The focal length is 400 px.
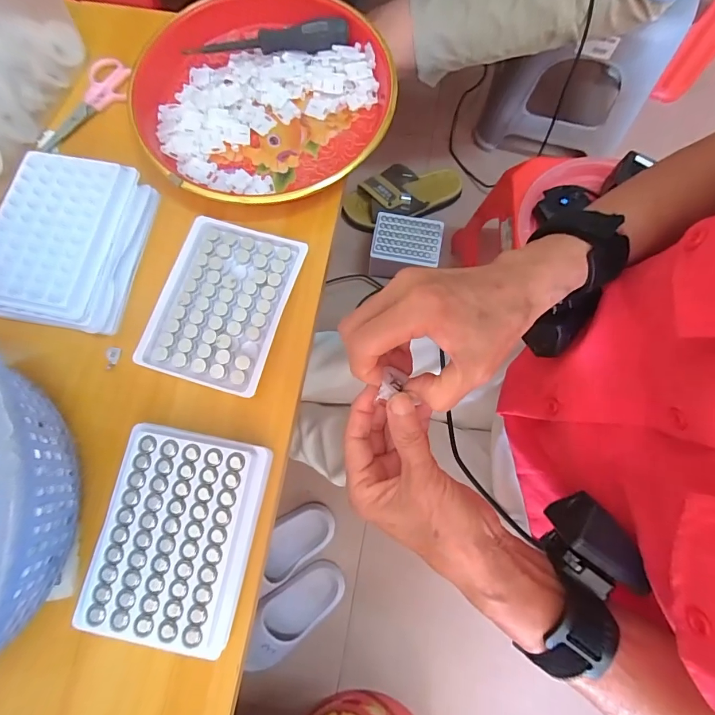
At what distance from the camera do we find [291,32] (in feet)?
1.148

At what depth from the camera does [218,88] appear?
353 mm

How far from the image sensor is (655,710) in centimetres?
21.2

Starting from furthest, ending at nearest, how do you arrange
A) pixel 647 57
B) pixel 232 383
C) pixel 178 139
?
1. pixel 647 57
2. pixel 178 139
3. pixel 232 383

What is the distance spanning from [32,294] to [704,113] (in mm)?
2201

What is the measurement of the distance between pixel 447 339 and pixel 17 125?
40.1 cm

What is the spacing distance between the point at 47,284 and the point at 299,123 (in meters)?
0.242

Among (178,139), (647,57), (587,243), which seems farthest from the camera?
(647,57)

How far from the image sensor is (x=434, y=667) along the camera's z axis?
30.10 inches

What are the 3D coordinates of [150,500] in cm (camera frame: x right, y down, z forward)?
(-13.6, 9.3, 26.0)

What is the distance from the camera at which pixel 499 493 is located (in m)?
0.365

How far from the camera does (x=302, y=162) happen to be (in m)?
0.345

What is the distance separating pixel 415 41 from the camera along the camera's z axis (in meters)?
0.590

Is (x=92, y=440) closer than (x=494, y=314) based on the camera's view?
No

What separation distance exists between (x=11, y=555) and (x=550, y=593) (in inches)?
10.90

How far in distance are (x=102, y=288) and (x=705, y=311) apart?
0.384m

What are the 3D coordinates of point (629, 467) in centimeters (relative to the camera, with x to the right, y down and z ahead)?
(18.1, 7.4, 26.5)

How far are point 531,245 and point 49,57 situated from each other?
0.450m

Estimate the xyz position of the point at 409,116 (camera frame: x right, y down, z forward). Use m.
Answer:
(0.117, -0.543, 0.896)

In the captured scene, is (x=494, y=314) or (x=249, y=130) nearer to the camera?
(x=494, y=314)

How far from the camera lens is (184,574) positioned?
250 millimetres

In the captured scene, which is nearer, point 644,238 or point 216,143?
point 644,238

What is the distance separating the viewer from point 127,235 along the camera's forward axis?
0.315m
